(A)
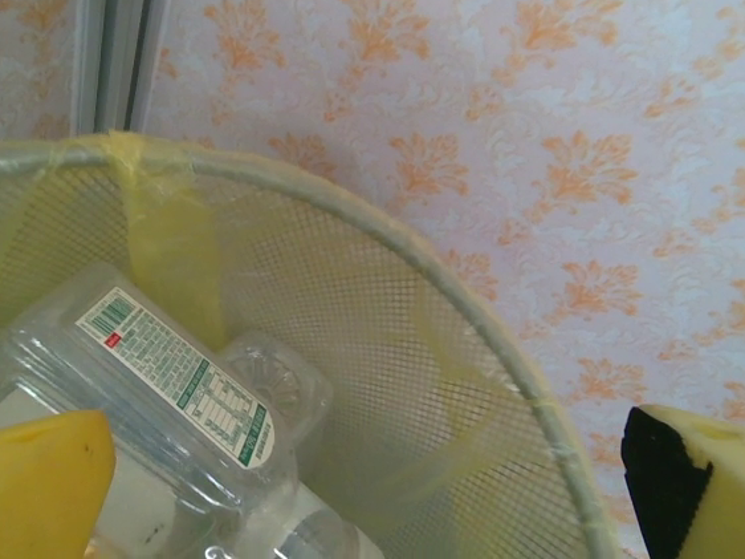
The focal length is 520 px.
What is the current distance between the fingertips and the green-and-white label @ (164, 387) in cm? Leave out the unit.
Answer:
8.6
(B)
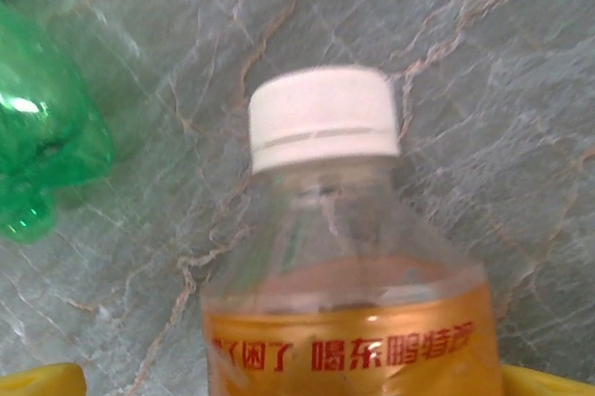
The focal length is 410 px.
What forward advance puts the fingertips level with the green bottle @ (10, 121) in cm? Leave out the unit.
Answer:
2.1
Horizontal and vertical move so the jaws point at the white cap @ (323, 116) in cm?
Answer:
right 0.8; up 5.7
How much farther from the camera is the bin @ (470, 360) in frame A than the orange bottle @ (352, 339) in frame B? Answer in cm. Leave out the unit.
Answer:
13.6
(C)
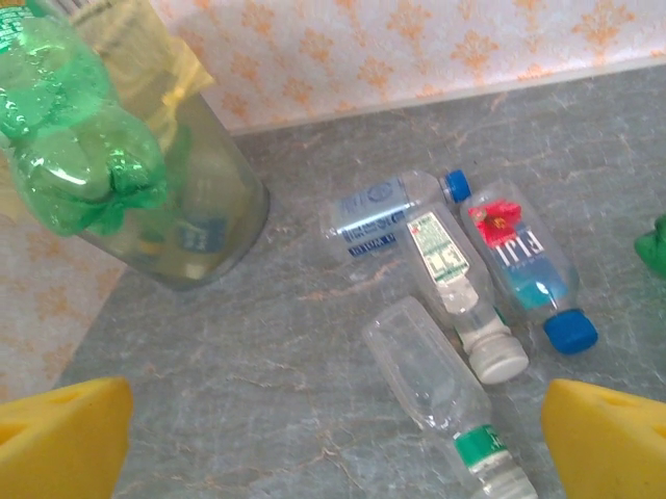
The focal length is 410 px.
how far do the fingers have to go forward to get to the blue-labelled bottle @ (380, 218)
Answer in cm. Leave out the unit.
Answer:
31.5
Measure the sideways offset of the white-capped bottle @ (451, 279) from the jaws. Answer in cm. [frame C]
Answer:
right 9.3
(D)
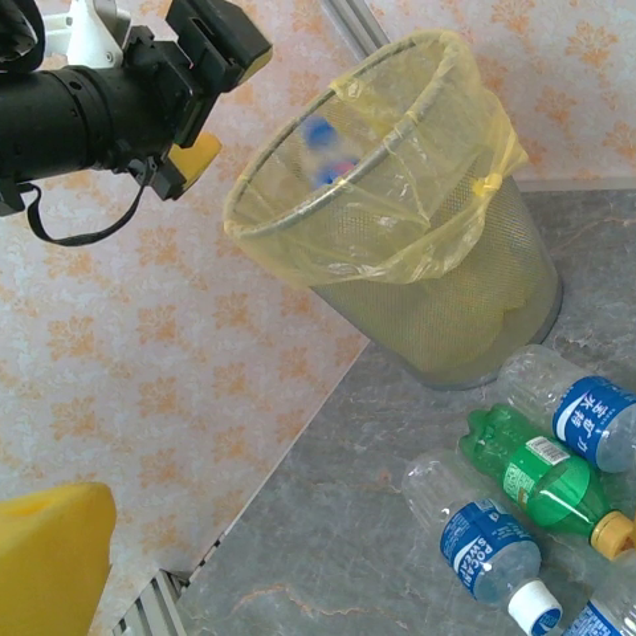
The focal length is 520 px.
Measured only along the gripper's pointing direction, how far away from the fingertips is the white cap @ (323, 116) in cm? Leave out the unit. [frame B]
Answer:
1.9
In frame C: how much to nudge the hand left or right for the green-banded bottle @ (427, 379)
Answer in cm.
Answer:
right 6.5
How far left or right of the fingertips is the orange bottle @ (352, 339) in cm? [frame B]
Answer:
right 1.1
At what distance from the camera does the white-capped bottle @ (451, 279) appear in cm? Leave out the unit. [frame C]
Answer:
33.3
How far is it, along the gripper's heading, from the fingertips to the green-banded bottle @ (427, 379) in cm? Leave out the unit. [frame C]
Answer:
15.5
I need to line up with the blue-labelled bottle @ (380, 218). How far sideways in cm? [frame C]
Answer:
right 4.3
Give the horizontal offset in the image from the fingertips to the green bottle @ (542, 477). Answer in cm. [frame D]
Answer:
right 12.3
